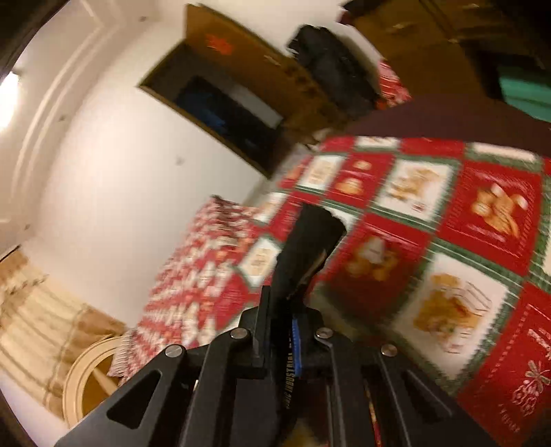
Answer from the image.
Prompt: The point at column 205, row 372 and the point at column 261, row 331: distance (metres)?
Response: 0.032 m.

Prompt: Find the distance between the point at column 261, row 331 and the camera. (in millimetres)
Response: 82 mm.

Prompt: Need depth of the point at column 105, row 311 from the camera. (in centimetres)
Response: 172.6 cm.

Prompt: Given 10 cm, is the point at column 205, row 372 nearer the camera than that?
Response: Yes.

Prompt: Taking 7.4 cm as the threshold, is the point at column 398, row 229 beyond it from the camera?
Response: Yes.

